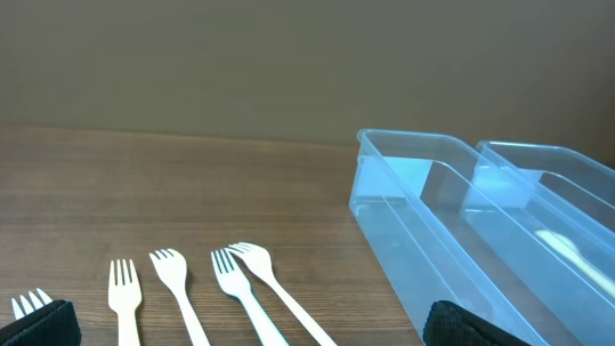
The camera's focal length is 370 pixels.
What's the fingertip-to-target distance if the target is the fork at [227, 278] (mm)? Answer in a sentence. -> The distance separating the fork at [227, 278] from the fingertips is 248 mm.
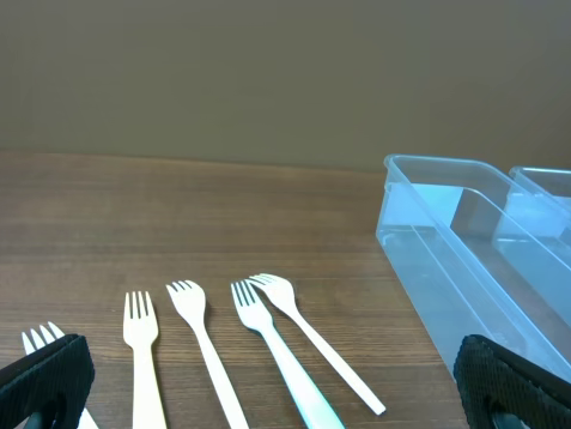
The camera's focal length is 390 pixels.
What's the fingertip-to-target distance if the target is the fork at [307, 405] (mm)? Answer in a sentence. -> The distance separating the fork at [307, 405] from the fingertips is 195 mm.
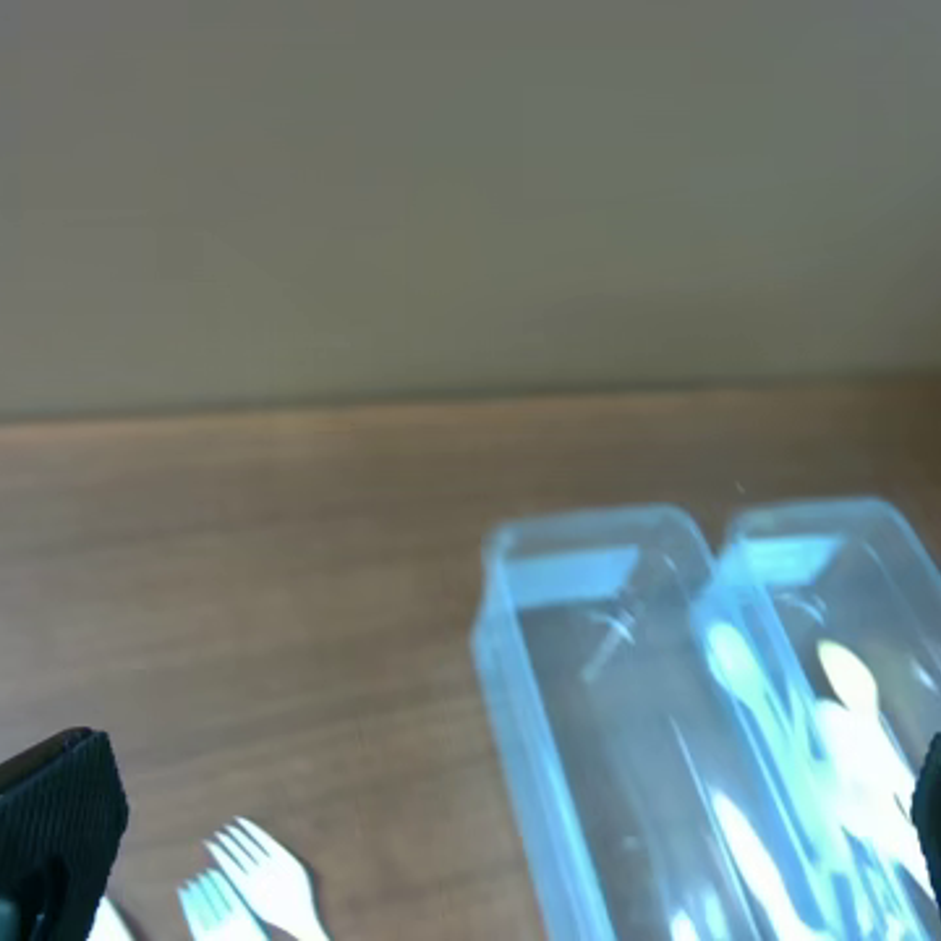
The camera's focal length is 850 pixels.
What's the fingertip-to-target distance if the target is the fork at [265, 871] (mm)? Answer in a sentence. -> The distance separating the fork at [265, 871] from the fingertips is 383 mm.
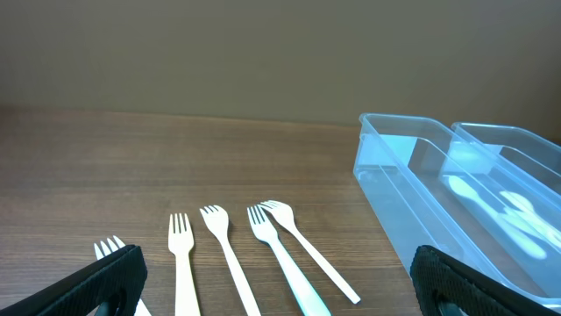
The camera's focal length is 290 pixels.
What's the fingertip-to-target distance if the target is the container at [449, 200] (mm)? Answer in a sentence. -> The distance separating the container at [449, 200] from the fingertips is 428 mm.
